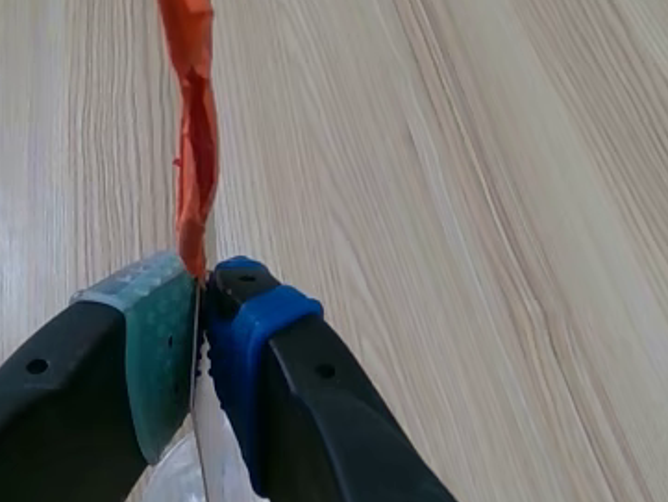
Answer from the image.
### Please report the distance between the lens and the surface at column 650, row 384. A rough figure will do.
approx. 40 cm

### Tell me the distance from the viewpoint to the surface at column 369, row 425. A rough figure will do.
approx. 8 cm

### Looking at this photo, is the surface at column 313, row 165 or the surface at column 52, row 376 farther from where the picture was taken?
the surface at column 313, row 165

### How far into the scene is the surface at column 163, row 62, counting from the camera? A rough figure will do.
approx. 51 cm

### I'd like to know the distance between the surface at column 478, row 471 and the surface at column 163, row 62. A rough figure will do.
approx. 34 cm

